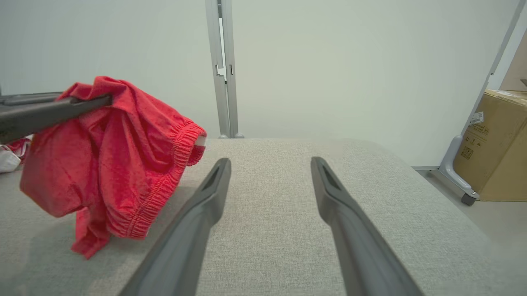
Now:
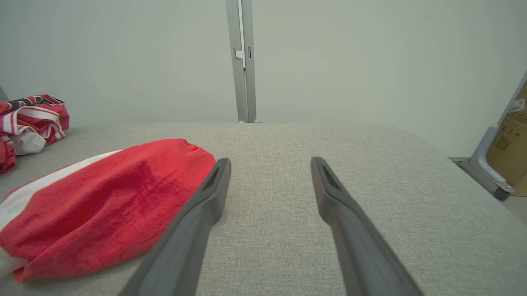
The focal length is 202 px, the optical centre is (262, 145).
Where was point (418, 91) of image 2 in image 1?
[388, 106]
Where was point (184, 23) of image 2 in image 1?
[166, 40]
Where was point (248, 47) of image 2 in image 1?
[229, 64]
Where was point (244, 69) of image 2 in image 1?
[226, 82]
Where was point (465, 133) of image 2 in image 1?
[432, 144]
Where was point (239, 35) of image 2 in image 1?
[221, 53]
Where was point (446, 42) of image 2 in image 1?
[411, 62]
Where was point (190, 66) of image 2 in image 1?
[172, 81]
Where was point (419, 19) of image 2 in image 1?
[385, 42]
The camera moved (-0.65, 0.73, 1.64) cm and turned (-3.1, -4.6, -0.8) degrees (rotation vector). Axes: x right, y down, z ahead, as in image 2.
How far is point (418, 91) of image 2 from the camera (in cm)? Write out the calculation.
Match in image 1: (388, 106)
Lens distortion: small
Corrected for the turn = (388, 106) rotated by (3.1, 4.6, 0.8) degrees = (414, 94)
Parallax in x = 414 − 418 = -4 px, too small to triangulate
Depth by eye ≈ 64.2 cm
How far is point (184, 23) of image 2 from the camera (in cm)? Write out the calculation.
Match in image 1: (166, 40)
Lens distortion: small
Corrected for the turn = (166, 40) rotated by (3.1, 4.6, 0.8) degrees = (184, 28)
Parallax in y = 28 − 23 = 5 px, too small to triangulate
Depth by eye ≈ 55.4 cm
